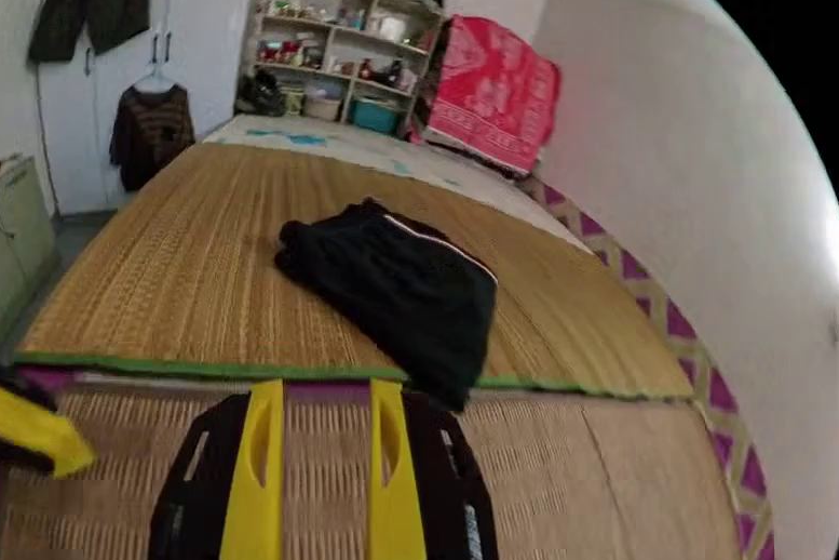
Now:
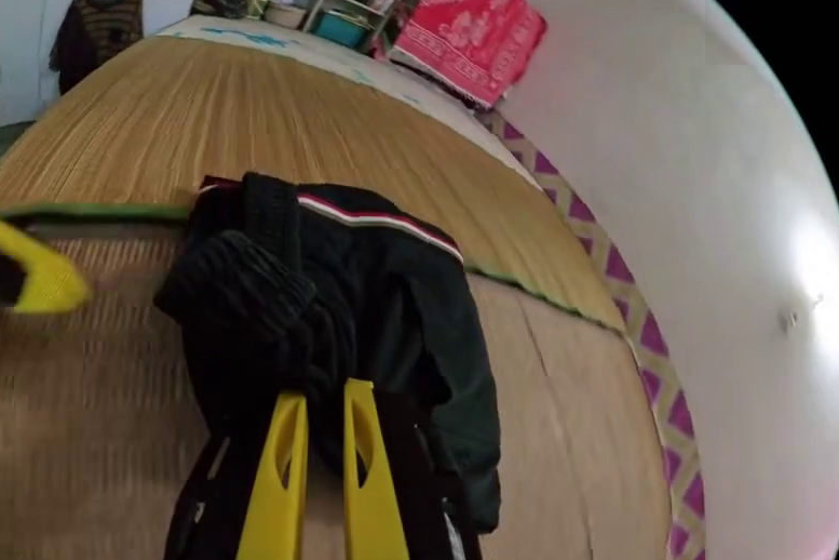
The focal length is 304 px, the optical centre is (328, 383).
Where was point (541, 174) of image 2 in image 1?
[589, 237]
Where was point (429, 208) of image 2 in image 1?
hidden
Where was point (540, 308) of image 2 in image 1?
[604, 408]
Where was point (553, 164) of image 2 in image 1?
[598, 223]
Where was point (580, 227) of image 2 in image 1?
[636, 286]
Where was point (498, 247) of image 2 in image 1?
[552, 344]
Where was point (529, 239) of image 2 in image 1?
[587, 321]
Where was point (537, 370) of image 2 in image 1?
[598, 486]
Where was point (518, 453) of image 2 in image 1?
out of view
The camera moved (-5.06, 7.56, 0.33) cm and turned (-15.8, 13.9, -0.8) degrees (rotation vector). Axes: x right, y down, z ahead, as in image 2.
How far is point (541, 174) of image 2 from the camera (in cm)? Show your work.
Same point in image 1: (589, 237)
Lens distortion: too large to triangulate
Depth by eye ≈ 145.7 cm
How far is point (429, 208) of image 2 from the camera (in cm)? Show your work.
Same point in image 1: hidden, so can't triangulate
Depth by eye ≈ 51.9 cm
